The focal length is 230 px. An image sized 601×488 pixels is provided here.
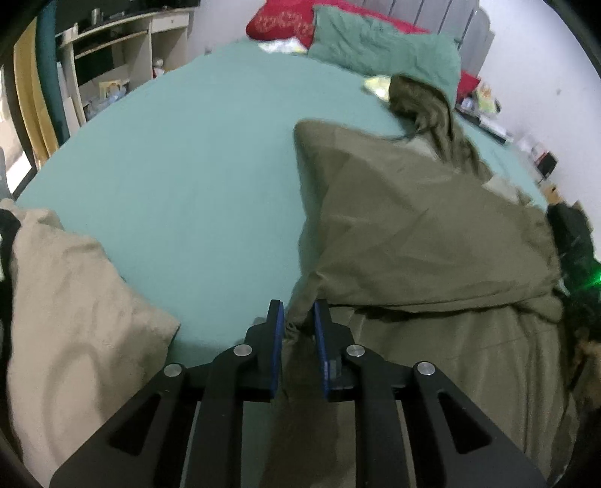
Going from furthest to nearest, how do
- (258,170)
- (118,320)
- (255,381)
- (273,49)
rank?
(273,49)
(258,170)
(118,320)
(255,381)

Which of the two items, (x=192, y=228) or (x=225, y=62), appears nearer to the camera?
(x=192, y=228)

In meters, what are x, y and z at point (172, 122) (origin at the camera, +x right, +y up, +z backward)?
(-0.175, 0.169, -0.254)

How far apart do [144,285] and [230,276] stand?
0.211 feet

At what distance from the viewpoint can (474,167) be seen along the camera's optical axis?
33.5cm

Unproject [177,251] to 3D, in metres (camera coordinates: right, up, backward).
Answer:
(-0.090, -0.005, -0.155)

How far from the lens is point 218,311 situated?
0.455ft

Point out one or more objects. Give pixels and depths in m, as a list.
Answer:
- bed (195, 158): 0.217 m
- olive jacket (432, 240): 0.151 m

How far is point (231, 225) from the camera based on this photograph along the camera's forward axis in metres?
0.177

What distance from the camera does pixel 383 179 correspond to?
0.174m

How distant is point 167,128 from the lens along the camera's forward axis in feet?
0.800

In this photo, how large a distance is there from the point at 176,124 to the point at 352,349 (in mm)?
326

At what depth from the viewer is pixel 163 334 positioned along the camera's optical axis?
0.106 metres

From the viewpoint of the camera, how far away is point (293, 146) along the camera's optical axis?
0.257 meters

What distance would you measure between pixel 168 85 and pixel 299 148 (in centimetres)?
36.7

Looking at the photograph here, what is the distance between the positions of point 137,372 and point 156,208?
0.138 meters

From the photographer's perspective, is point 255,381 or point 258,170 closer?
point 255,381

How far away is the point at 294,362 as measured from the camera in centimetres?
11.6
